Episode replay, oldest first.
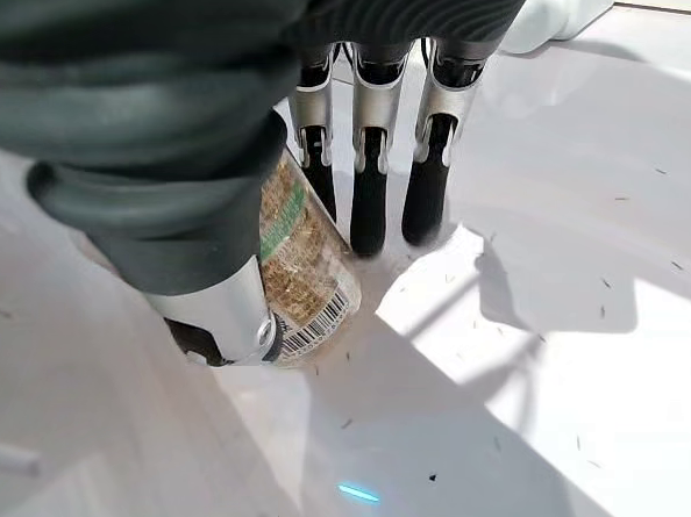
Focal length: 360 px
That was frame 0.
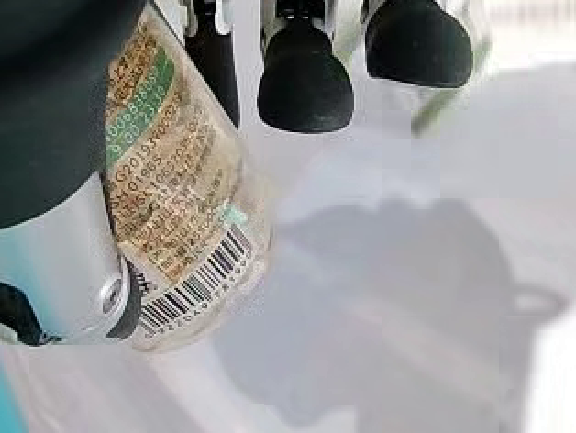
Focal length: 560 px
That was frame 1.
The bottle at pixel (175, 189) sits 8.6 centimeters from the camera.
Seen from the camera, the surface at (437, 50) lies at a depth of 9.9 centimeters.
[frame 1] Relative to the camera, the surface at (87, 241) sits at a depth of 6.4 centimeters.
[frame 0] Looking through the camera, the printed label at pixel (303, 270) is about 9.8 centimeters away.
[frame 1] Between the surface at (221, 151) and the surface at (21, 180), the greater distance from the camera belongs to the surface at (221, 151).
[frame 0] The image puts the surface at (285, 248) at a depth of 9.3 centimeters.
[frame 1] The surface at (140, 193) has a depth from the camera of 8.2 centimeters.
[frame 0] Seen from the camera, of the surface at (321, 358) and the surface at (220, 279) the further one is the surface at (321, 358).
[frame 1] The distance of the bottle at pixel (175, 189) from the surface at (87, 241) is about 2.4 centimeters.
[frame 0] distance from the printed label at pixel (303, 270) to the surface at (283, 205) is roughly 1.9 centimeters
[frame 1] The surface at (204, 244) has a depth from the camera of 9.3 centimeters.
